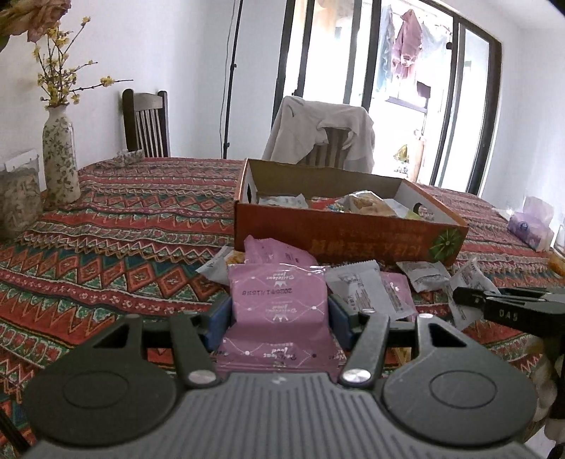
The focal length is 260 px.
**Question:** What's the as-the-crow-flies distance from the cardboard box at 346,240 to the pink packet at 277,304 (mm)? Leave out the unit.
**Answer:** 191

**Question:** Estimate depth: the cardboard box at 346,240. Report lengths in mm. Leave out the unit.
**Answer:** 302

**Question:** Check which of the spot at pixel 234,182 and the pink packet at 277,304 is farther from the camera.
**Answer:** spot at pixel 234,182

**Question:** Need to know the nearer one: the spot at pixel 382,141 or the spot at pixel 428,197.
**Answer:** spot at pixel 428,197

